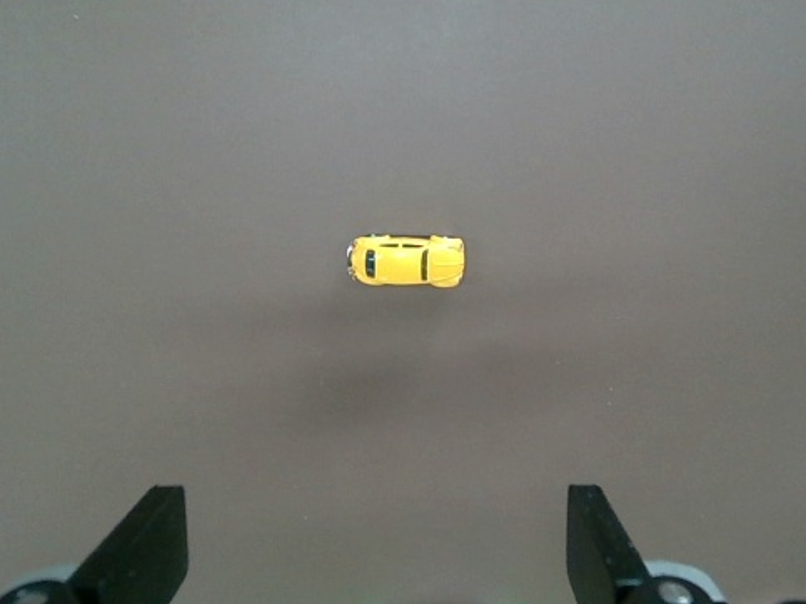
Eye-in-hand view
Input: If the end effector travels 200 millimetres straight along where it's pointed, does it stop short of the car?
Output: Yes.
